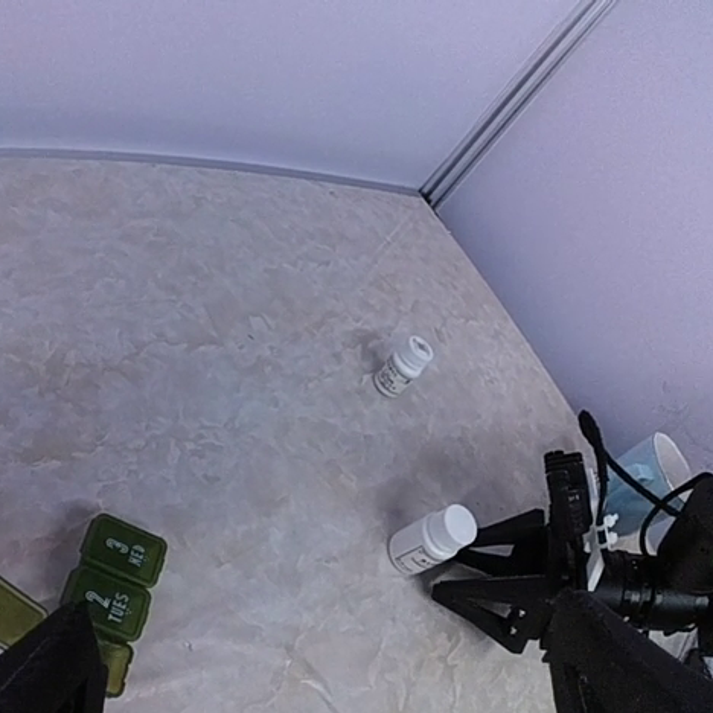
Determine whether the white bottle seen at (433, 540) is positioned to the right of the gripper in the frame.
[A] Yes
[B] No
A
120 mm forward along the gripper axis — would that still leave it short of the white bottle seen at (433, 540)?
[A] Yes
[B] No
A
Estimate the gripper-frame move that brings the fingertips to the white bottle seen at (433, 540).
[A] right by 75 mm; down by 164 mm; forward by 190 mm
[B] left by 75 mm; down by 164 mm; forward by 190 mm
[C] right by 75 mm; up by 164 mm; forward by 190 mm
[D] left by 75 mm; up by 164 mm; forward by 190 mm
A
